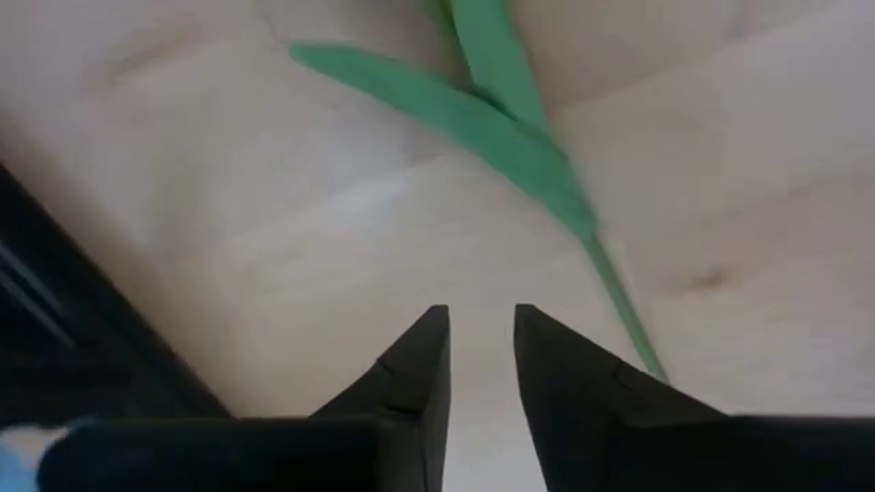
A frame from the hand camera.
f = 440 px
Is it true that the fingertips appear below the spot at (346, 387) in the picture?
No.
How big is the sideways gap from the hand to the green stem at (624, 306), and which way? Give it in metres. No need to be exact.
0.06 metres to the right.
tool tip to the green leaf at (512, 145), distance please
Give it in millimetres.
58 millimetres.
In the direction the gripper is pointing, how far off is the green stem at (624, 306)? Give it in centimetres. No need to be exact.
5 centimetres.
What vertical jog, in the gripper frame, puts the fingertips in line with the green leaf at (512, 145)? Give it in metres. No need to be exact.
0.04 metres up.
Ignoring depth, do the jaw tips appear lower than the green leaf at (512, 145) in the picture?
Yes.
